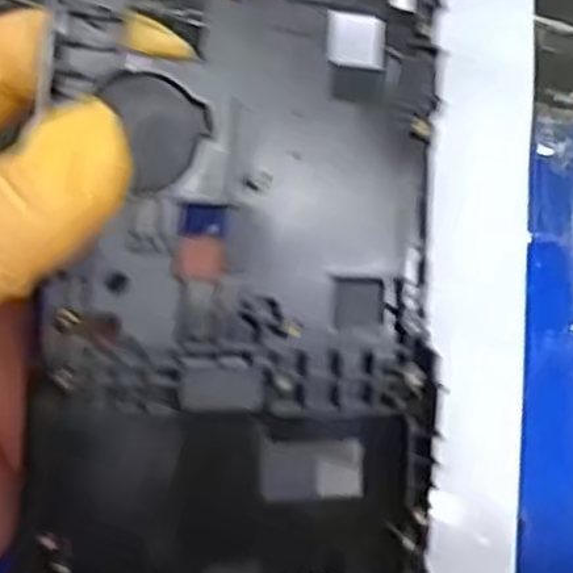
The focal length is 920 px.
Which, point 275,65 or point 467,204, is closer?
point 275,65

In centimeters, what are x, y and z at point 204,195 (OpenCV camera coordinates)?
(-1.5, -1.7, 16.8)

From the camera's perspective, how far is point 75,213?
0.136 meters

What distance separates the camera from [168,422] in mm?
167

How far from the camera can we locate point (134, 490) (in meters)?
0.169

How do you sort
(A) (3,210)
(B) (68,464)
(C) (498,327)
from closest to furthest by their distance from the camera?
1. (A) (3,210)
2. (B) (68,464)
3. (C) (498,327)

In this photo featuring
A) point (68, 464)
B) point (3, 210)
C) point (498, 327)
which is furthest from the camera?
point (498, 327)

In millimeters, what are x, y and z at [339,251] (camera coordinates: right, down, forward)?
(10, -7, 177)

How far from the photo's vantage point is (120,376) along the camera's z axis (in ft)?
0.536

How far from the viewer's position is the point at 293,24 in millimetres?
172

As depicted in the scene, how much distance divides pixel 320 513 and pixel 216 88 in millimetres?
82

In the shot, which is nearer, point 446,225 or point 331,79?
point 331,79

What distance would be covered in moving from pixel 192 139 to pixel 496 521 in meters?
0.105

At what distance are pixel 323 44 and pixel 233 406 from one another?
0.071 metres

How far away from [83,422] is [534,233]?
0.395 feet

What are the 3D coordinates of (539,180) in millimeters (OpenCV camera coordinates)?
(65, -27, 230)

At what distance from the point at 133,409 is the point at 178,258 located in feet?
0.090

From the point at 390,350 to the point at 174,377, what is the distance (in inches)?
1.67

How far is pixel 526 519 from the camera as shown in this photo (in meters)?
0.203

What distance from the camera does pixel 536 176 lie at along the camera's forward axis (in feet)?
0.758

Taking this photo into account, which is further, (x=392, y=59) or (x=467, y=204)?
(x=467, y=204)

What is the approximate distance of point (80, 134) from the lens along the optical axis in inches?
5.48

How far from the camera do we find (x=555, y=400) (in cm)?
21.2
